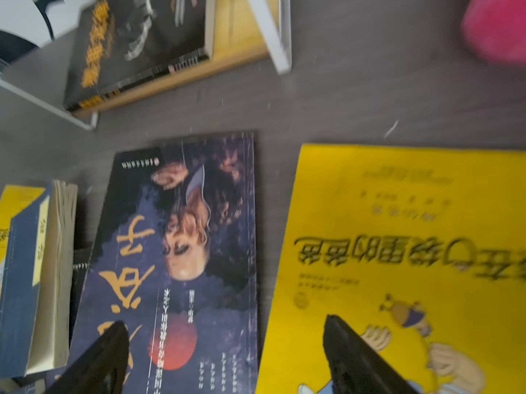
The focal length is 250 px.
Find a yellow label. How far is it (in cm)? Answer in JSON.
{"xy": [46, 202], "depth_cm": 29.2}
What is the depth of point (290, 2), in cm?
25.5
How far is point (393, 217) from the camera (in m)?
0.154
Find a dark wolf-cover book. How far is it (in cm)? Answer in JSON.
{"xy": [172, 269], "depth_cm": 21.1}
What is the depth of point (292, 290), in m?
0.167
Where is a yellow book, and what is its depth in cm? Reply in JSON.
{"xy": [435, 244], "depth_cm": 14.1}
